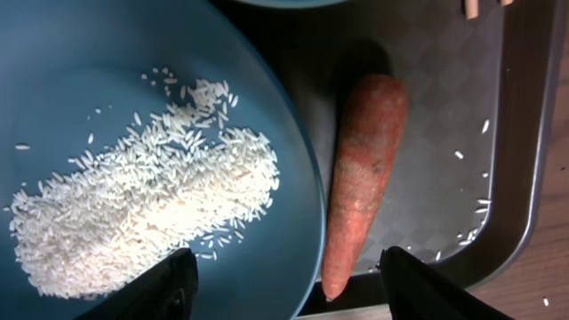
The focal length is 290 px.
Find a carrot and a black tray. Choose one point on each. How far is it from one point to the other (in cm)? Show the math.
Carrot: at (374, 118), depth: about 11.3 cm
Black tray: at (410, 39), depth: about 12.5 cm
Difference in the image plane: about 4.1 cm
Depth difference = 12.5 - 11.3 = 1.2 cm
Total distance = sqrt(difference in the image plane^2 + depth difference^2) = sqrt(4.1^2 + 1.2^2) = 4.3 cm
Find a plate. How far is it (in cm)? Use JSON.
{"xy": [82, 48], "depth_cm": 12.3}
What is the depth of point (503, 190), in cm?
14.8
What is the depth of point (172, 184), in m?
0.145
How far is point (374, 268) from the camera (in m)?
0.174
